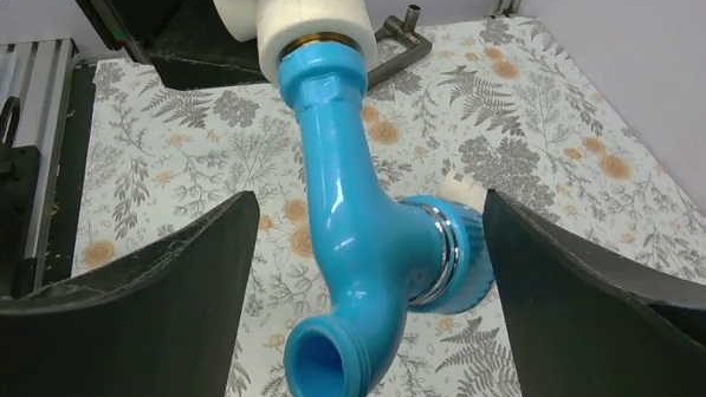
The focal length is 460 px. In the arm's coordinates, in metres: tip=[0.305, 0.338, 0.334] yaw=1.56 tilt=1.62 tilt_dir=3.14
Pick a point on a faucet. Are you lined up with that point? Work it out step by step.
Faucet: pixel (354, 242)
Going straight down, the gripper lands at: (369, 203)
Gap right in the image ≈ -0.007 m
Gap up in the image ≈ -0.030 m
Image right, in the arm's axes = (cos(yaw), sin(yaw)) = (cos(1.56), sin(1.56)) = (0.011, 1.000)
Image up, in the arm's axes = (-sin(yaw), cos(yaw)) = (-1.000, 0.011)
Move = gap right * image right + gap up * image up = -0.007 * (0.011, 1.000) + (-0.030) * (-1.000, 0.011) = (0.030, -0.007) m
Target = tip + move = (0.305, 0.338) + (0.030, -0.007) = (0.335, 0.331) m
Length of the move = sqrt(0.030^2 + (-0.007)^2) = 0.031 m
Lined up (within 0.02 m)? 0.031 >= 0.02, so no
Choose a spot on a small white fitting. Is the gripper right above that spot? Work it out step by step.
Small white fitting: pixel (459, 186)
Going straight down, the gripper lands at: (369, 203)
Gap right in the image ≈ 0.131 m
Gap up in the image ≈ 0.226 m
Image right, in the arm's axes = (cos(yaw), sin(yaw)) = (cos(1.56), sin(1.56)) = (0.011, 1.000)
Image up, in the arm's axes = (-sin(yaw), cos(yaw)) = (-1.000, 0.011)
Move = gap right * image right + gap up * image up = 0.131 * (0.011, 1.000) + 0.226 * (-1.000, 0.011) = (-0.225, 0.133) m
Target = tip + move = (0.305, 0.338) + (-0.225, 0.133) = (0.080, 0.471) m
Length of the move = sqrt((-0.225)^2 + 0.133^2) = 0.261 m
Lined up (within 0.02 m)? 0.261 >= 0.02, so no
